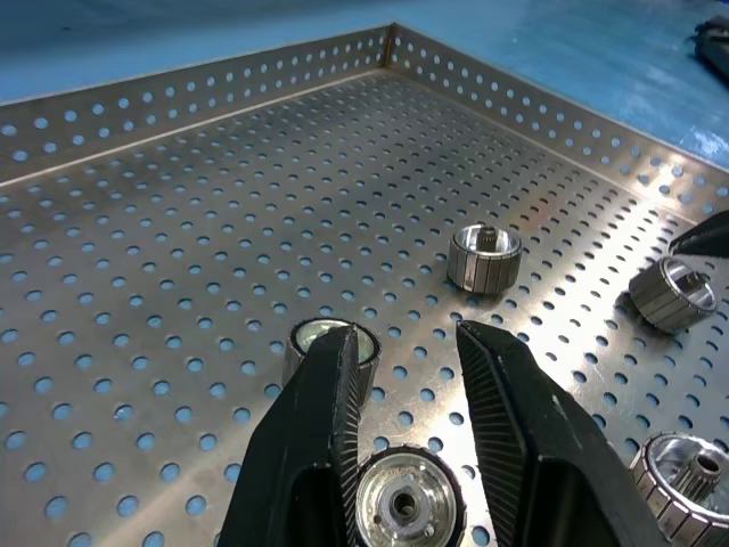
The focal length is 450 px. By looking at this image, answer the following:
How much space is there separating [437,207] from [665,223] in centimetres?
16.8

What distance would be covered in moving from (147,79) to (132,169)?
0.055m

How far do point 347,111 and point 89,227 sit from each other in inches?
8.34

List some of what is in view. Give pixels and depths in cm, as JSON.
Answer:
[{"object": "metal roller", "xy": [403, 501], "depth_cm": 13.8}]

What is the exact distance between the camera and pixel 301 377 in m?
0.080

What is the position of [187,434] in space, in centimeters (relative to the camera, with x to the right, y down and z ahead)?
(-6.5, 5.7, 16.2)

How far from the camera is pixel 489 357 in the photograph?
81 mm

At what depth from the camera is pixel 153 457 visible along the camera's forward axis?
0.507 feet

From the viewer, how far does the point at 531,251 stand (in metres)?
0.271

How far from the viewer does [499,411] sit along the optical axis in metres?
0.074

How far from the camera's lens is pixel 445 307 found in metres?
0.228

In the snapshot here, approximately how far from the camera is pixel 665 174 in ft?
1.041

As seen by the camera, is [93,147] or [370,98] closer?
[93,147]

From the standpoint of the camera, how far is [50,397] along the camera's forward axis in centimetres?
16.4

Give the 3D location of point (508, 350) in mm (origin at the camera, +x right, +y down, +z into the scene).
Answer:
(26, 13, 82)

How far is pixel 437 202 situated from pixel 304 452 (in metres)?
0.246

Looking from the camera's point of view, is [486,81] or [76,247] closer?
[76,247]

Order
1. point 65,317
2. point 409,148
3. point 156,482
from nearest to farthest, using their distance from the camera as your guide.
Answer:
point 156,482, point 65,317, point 409,148
